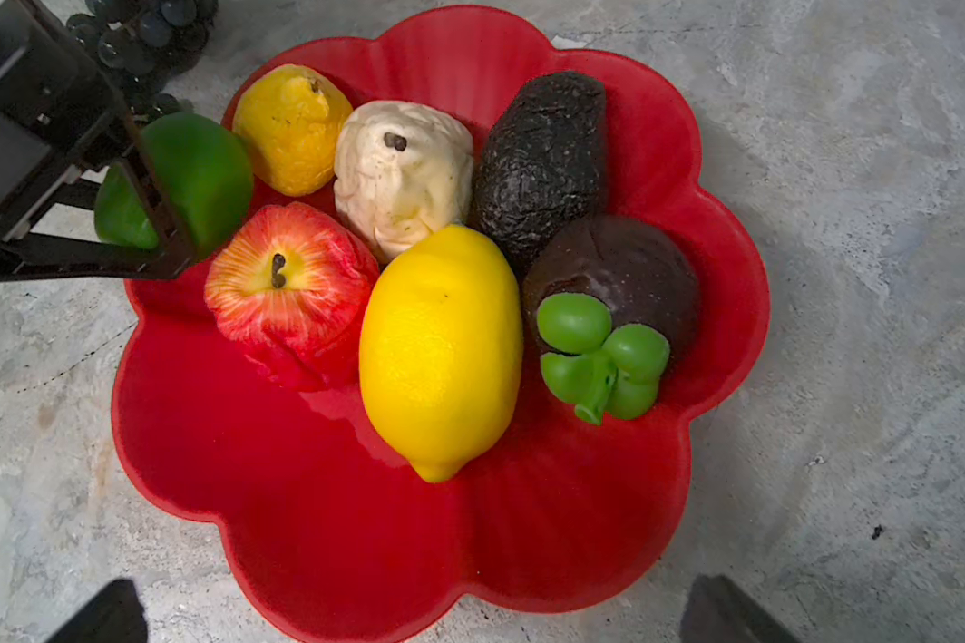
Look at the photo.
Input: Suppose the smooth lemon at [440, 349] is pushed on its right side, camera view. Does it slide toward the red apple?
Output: yes
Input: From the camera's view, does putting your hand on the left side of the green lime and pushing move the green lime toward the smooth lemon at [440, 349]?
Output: yes
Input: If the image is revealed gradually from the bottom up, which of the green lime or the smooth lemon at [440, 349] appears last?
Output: the green lime
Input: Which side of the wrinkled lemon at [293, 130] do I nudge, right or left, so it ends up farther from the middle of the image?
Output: right
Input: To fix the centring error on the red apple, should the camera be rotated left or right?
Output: left
